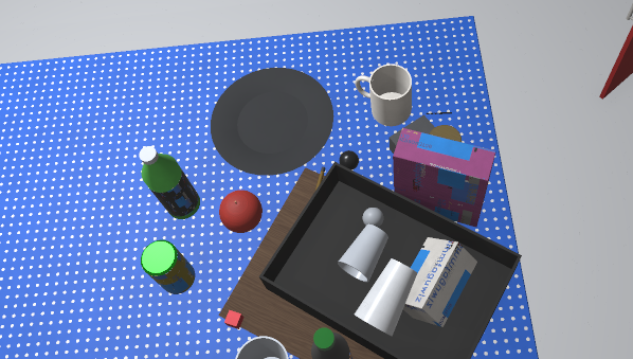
nearer of the plate at x=271, y=121 and the bottle at x=332, y=357 ... bottle
camera-to-spot at pixel x=257, y=345 distance (m) ... 1.18
the spot at pixel x=475, y=246 camera range (m) ... 1.25
the spot at pixel x=337, y=302 depth (from camera) (m) ... 1.26
camera-to-spot at pixel x=426, y=201 distance (m) ... 1.26
farther one between the spot at pixel x=359, y=87 and the spot at pixel x=448, y=176 ... spot at pixel x=359, y=87
